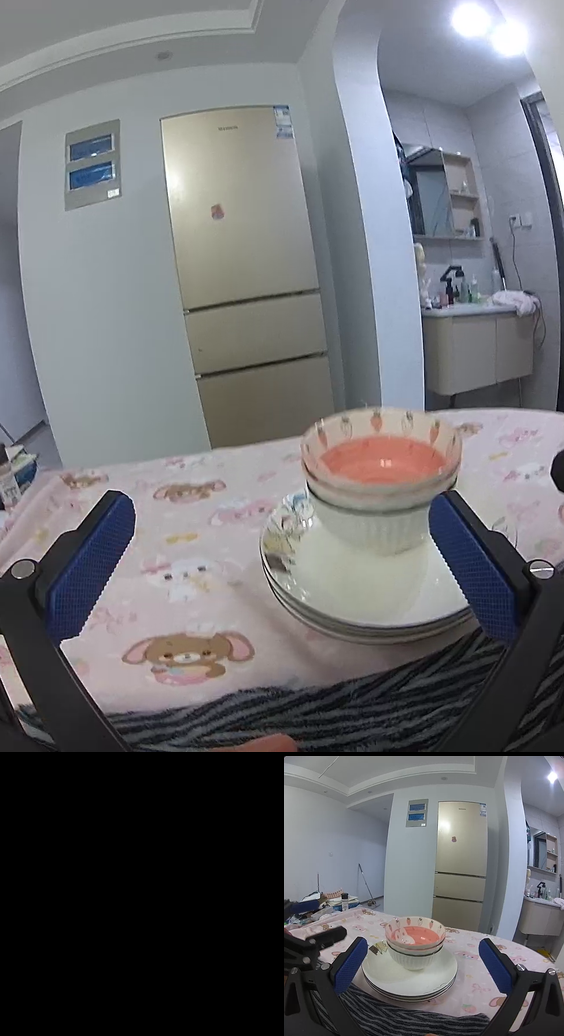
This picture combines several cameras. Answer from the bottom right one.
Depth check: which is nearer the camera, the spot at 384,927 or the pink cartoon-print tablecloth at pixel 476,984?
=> The pink cartoon-print tablecloth at pixel 476,984.
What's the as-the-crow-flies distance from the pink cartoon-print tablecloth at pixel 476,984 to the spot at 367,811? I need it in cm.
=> ~364.6 cm.
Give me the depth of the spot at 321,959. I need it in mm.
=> ~233 mm.
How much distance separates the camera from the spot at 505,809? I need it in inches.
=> ~42.8 in.
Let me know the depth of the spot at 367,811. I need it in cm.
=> ~259.6 cm.
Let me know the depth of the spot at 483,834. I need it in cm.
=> ~112.2 cm.
